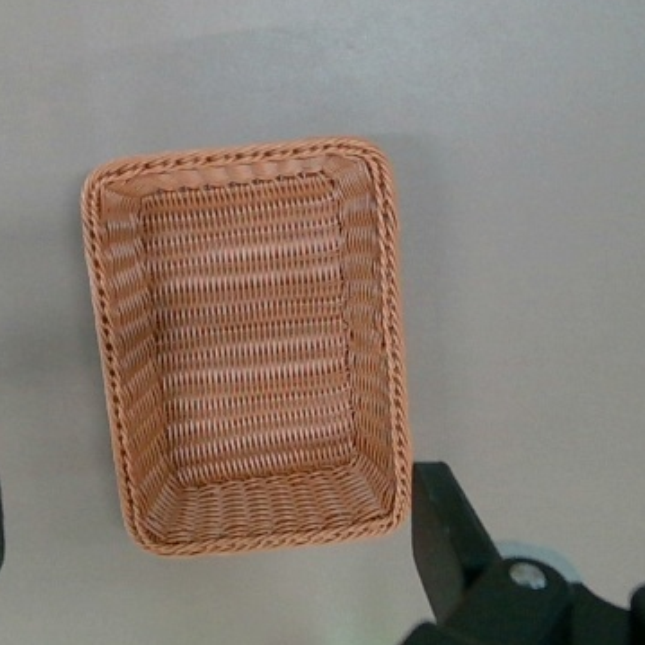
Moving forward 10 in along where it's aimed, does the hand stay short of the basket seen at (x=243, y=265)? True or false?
true
